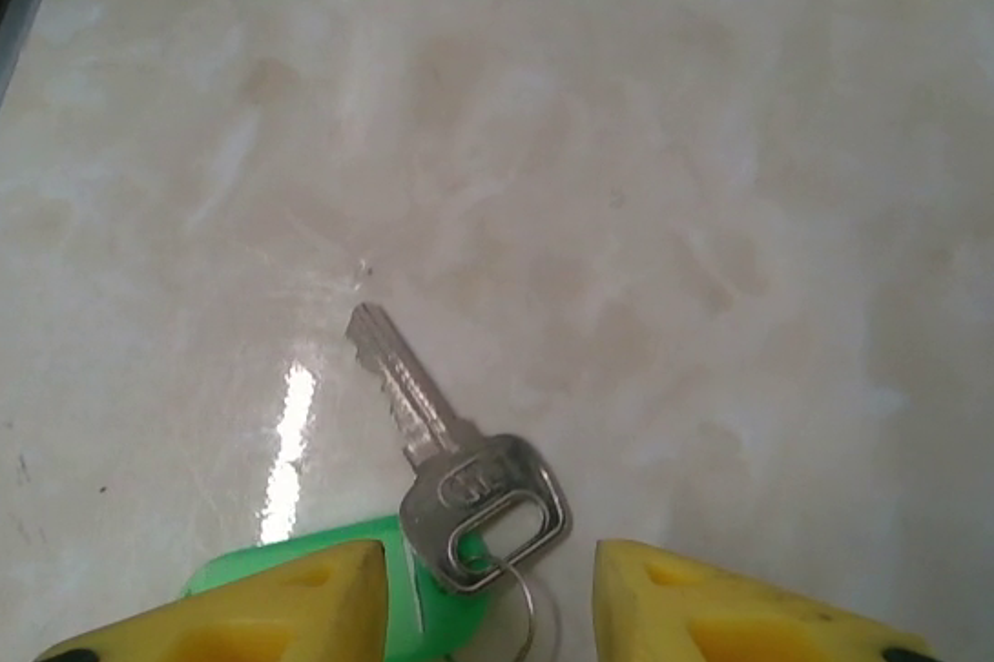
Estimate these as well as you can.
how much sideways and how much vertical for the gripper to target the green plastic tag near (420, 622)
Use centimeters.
left: 1.1; down: 1.6
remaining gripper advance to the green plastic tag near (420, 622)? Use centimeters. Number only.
0.7
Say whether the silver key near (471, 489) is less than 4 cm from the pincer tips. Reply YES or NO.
YES.
